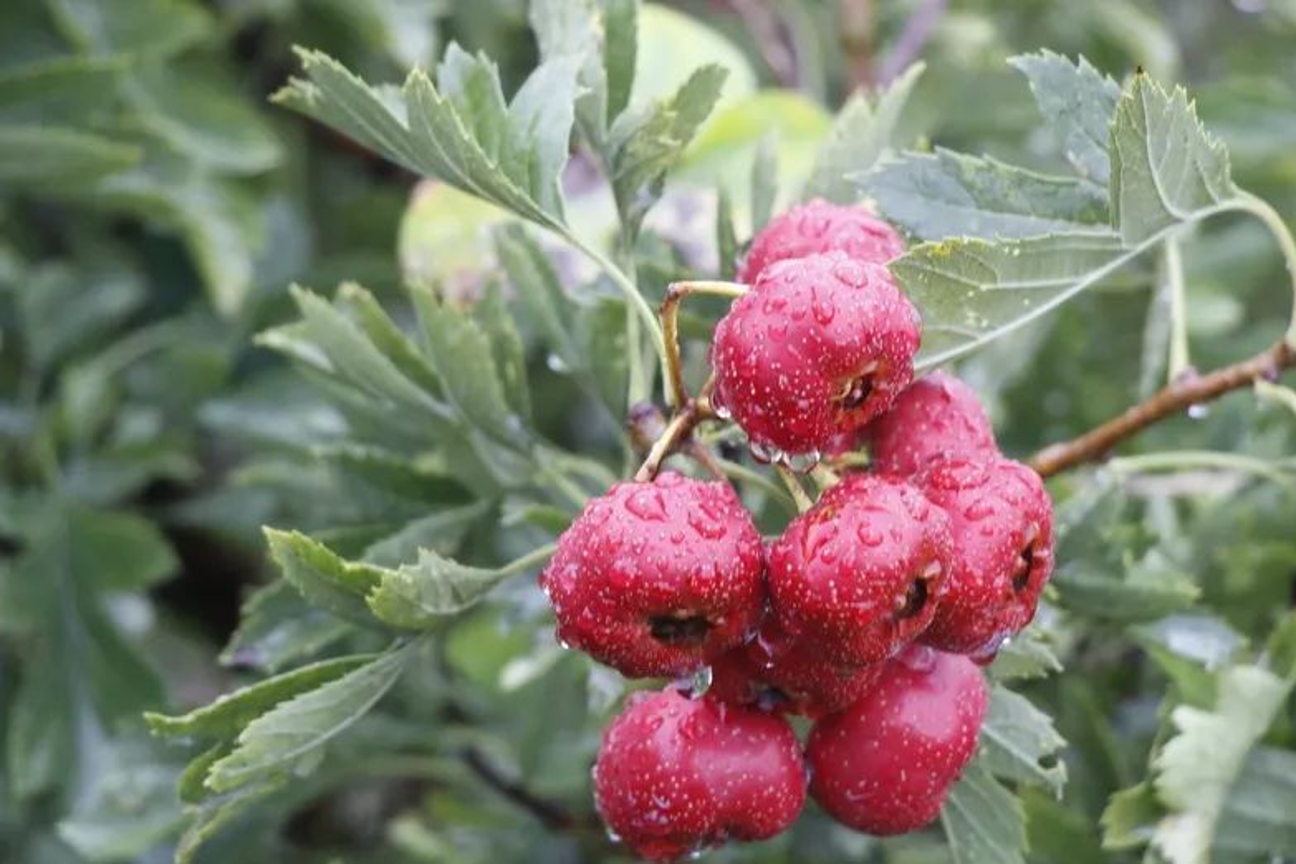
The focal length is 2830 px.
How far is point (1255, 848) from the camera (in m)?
0.240
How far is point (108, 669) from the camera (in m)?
0.307
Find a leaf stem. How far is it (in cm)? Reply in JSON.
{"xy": [1291, 267], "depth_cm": 23.0}
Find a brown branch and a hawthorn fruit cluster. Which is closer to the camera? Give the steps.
Brown branch: pixel (1180, 403), depth: about 23.2 cm
Hawthorn fruit cluster: pixel (821, 583), depth: about 19.7 cm
Depths: 19.7 < 23.2
Answer: hawthorn fruit cluster
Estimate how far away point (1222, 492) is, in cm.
26.7
